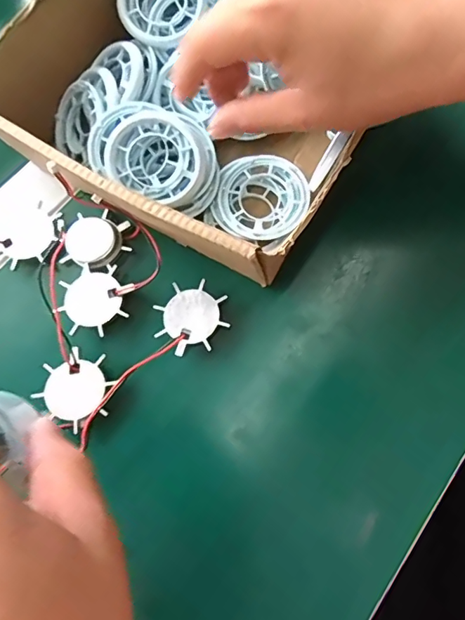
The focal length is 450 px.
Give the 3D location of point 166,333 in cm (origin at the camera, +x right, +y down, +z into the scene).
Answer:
(-3.5, 1.0, 28.7)

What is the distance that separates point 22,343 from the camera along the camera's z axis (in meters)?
0.304

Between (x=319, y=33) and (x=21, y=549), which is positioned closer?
(x=21, y=549)

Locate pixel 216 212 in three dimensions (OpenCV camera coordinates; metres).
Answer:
(-0.006, -0.066, 0.291)

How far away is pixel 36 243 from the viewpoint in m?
0.310

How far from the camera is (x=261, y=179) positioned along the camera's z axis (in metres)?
0.298

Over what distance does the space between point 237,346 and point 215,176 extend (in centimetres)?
10.8

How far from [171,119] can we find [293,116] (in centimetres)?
9.4

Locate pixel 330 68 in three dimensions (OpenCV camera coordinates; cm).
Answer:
(4.4, -10.7, 18.2)

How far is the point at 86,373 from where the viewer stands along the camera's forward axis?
0.953 ft

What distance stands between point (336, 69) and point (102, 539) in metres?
0.196

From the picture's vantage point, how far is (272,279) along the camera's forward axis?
11.36 inches

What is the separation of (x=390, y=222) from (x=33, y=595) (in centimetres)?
36.0

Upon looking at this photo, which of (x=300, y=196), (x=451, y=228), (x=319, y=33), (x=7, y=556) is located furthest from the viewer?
(x=451, y=228)

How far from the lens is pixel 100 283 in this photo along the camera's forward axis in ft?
0.982

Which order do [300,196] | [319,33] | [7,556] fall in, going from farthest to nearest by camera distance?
[300,196] → [319,33] → [7,556]

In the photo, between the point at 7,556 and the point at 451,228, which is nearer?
the point at 7,556

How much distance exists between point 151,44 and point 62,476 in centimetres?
26.0

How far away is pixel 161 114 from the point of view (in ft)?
0.904

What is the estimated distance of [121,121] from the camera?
0.281m

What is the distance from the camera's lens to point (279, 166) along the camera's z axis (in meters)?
0.288

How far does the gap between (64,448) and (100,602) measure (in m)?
0.059

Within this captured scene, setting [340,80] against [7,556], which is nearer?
[7,556]
